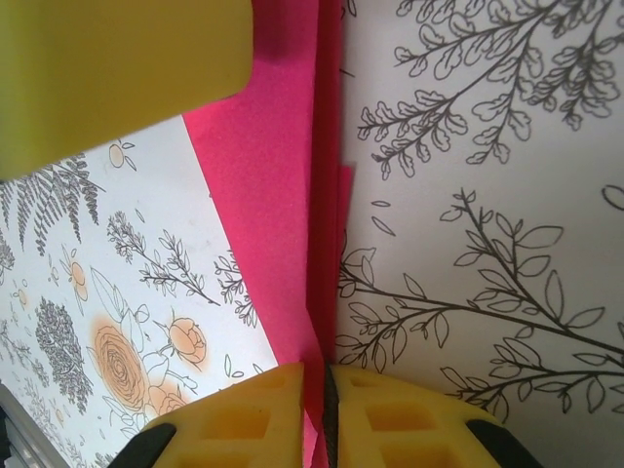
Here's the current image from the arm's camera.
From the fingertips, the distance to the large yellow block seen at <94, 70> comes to 0.08 meters.
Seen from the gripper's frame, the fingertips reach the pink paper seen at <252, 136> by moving 0.01 meters left, 0.06 meters up and 0.02 meters forward.
